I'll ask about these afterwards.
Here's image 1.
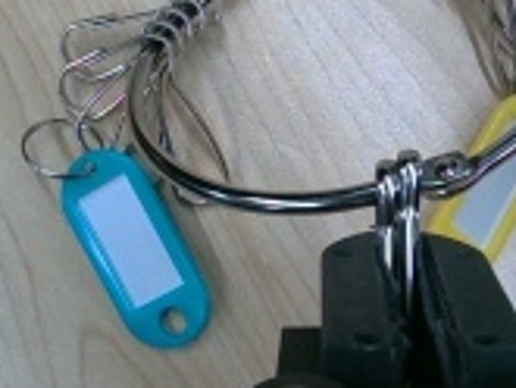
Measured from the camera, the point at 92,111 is 166 mm away.
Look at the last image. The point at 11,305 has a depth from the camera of 163 mm.
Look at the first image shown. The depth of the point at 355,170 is 159 mm.
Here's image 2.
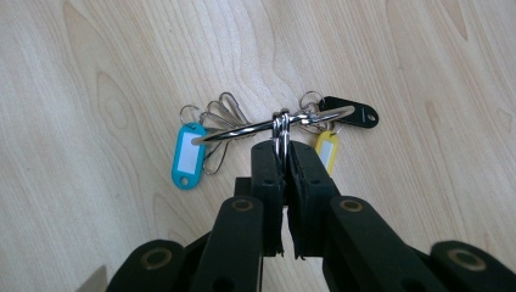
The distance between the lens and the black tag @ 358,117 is 197 mm.
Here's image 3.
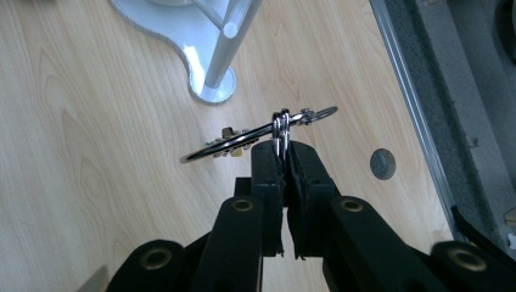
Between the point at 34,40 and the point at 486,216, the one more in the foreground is the point at 34,40.
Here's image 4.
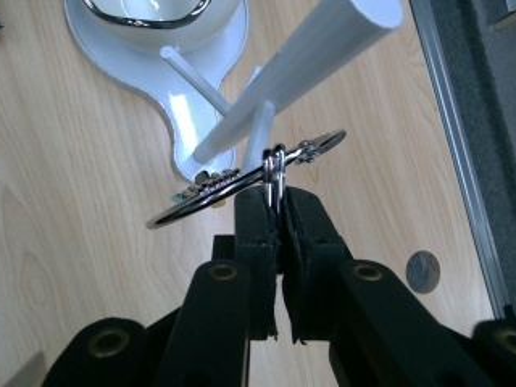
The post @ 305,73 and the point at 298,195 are 48 mm apart.
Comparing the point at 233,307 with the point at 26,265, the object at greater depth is the point at 26,265.
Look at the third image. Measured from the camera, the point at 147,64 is 322 mm away.
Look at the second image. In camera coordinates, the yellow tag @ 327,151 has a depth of 200 mm.
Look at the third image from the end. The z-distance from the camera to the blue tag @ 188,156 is 179 mm.
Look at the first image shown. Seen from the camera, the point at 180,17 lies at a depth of 164 mm.
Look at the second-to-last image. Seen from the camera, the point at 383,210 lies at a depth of 398 mm.
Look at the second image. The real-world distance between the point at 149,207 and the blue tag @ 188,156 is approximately 48 mm.
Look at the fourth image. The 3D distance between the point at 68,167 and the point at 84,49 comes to 103 mm.
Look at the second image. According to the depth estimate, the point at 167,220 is 189 mm from the camera.
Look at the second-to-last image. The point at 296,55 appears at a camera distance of 381 mm.
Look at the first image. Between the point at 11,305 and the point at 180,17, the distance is 77 mm.
